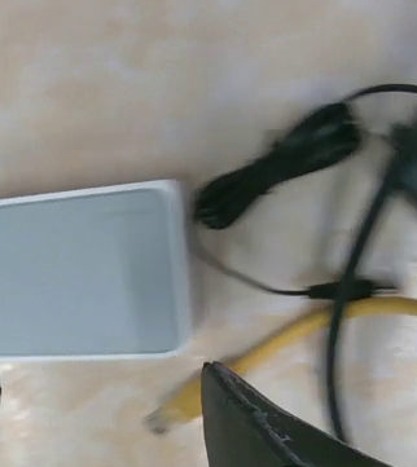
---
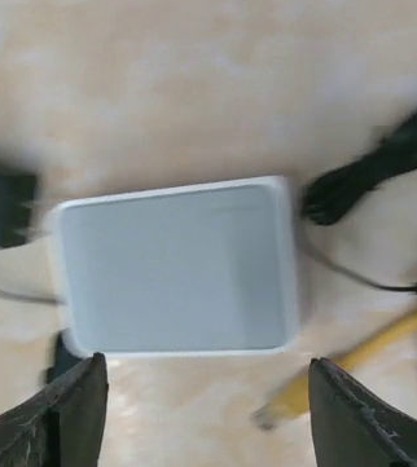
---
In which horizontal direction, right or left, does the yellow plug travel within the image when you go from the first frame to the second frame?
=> right
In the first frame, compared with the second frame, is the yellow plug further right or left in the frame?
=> left
